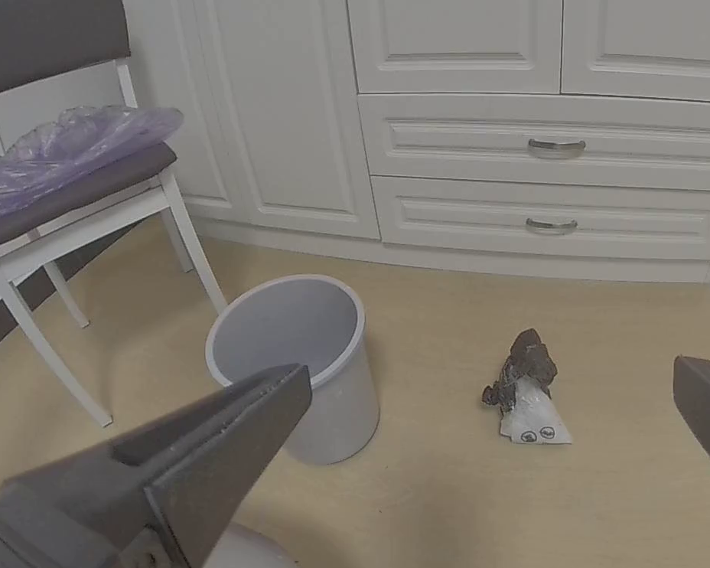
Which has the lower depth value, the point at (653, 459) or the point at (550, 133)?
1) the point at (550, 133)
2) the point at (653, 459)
2) the point at (653, 459)
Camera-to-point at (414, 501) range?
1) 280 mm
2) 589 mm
2) 589 mm
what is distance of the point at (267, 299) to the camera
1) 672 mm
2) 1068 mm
1) 672 mm
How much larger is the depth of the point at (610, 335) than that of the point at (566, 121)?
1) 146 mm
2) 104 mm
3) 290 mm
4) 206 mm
2) 104 mm
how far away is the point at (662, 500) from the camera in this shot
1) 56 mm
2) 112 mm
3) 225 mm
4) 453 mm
4) 453 mm
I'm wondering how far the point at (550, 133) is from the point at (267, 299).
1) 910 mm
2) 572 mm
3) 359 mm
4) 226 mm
2) 572 mm
